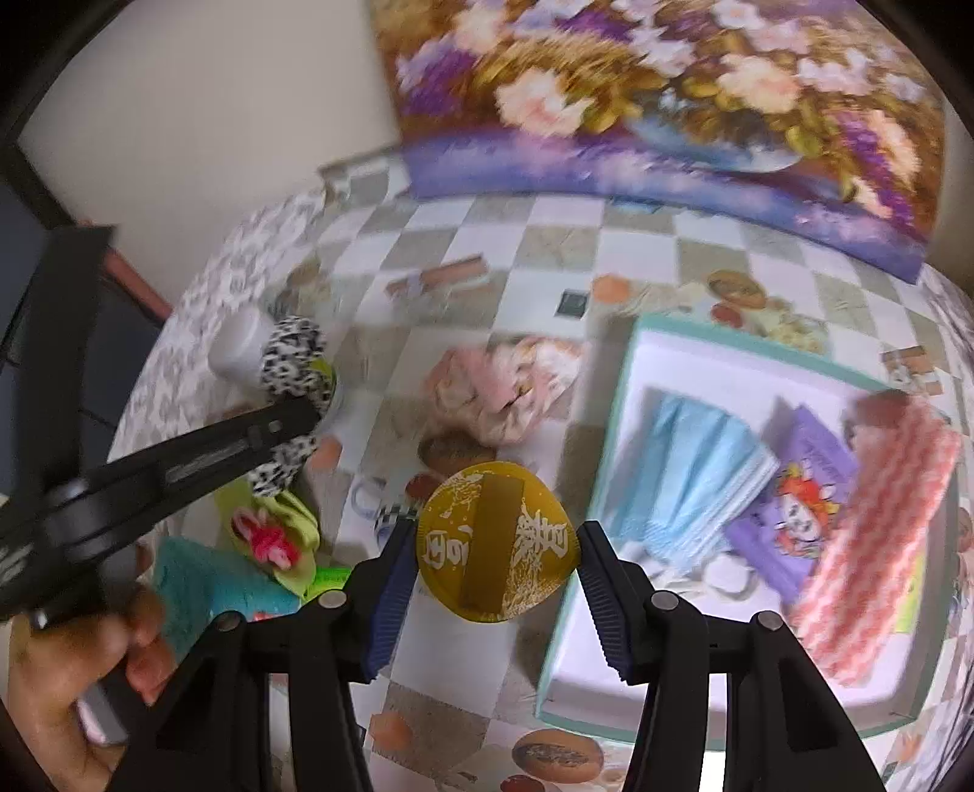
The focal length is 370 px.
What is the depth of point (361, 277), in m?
0.324
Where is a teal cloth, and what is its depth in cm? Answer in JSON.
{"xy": [212, 585], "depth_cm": 14.5}
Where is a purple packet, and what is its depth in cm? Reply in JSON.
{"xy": [798, 488], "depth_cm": 14.8}
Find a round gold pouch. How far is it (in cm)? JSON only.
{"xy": [495, 543], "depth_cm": 10.7}
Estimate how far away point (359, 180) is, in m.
0.390
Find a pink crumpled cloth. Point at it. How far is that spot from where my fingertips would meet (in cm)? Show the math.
Where the fingertips would meet: pixel (496, 532), depth: about 12.9 cm
Pink crumpled cloth: pixel (506, 390), depth: about 20.4 cm
Forward = object depth - fingertip depth = 20.4 - 12.9 = 7.5 cm
Right of the fingertips: about 0.6 cm
Down from the fingertips: about -5.7 cm
Distance = sqrt(forward^2 + right^2 + down^2) = sqrt(7.5^2 + 0.6^2 + (-5.7)^2) = 9.4 cm
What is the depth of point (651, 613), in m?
0.071
